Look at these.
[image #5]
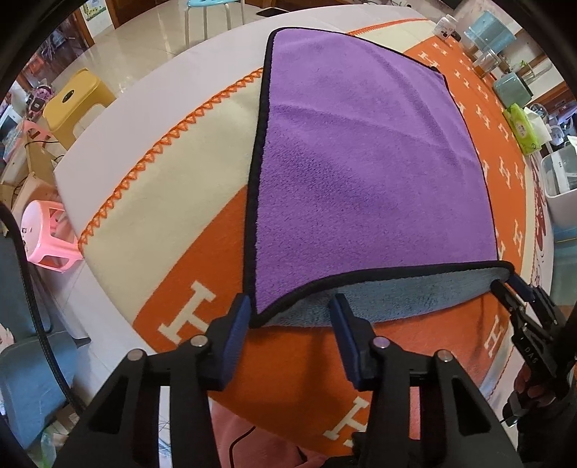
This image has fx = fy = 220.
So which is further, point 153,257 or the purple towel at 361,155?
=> The purple towel at 361,155 is further.
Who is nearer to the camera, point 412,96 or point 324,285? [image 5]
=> Point 324,285 is closest.
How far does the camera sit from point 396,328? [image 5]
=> I'd say 151mm.
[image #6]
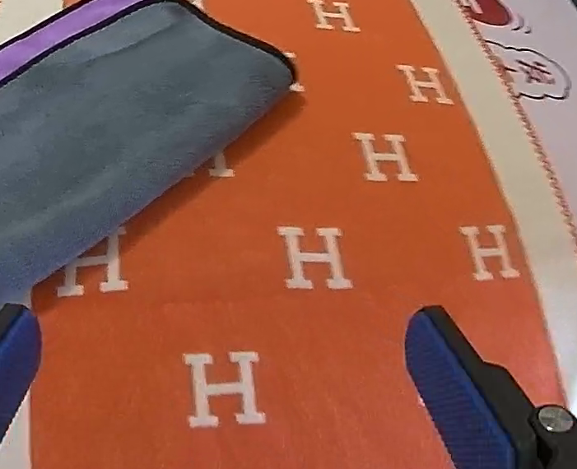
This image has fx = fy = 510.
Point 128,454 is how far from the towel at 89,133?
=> I'd say 221mm.
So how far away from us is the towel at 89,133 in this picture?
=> It's about 339mm away.
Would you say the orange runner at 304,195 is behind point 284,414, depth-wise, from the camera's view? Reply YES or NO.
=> YES
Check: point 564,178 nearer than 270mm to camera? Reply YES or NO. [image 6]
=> NO
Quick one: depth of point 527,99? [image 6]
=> I'd estimate 487mm.
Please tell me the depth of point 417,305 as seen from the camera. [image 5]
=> Somewhere near 142mm.
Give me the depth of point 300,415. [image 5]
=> I'd estimate 130mm.
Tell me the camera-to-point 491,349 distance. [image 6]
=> Close to 347mm.
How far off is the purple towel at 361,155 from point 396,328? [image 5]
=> Around 141mm.
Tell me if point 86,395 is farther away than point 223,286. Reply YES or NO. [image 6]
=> NO
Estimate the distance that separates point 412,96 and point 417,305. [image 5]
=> About 233mm apart.
